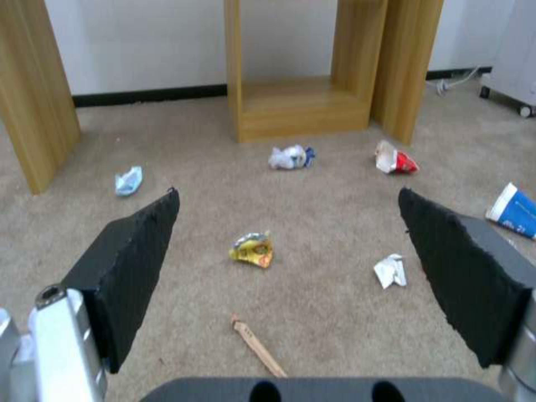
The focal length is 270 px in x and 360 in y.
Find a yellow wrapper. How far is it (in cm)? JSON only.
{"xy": [253, 249], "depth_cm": 62.8}
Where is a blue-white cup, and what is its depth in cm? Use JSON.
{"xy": [513, 210], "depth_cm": 71.2}
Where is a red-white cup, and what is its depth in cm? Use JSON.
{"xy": [395, 159], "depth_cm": 89.3}
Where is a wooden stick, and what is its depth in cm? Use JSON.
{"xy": [258, 345], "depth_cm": 48.4}
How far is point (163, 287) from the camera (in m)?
0.584
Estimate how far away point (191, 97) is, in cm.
141.3
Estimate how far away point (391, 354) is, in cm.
49.1
